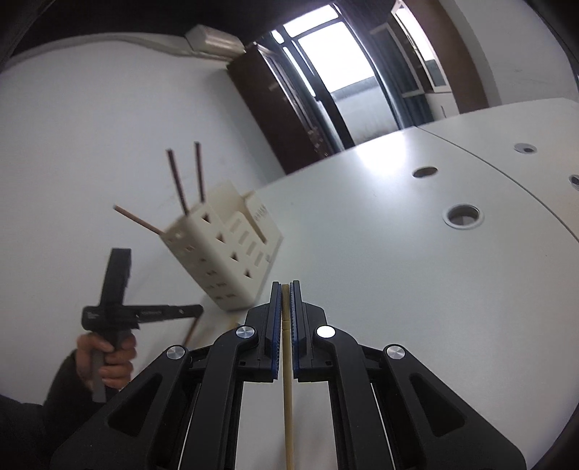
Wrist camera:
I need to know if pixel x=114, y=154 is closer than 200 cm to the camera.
Yes.
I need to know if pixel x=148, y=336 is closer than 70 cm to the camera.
Yes.
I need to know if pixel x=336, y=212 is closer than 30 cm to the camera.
No.
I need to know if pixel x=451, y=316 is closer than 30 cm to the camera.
Yes.
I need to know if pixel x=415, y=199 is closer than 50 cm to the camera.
Yes.
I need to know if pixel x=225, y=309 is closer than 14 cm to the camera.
No.
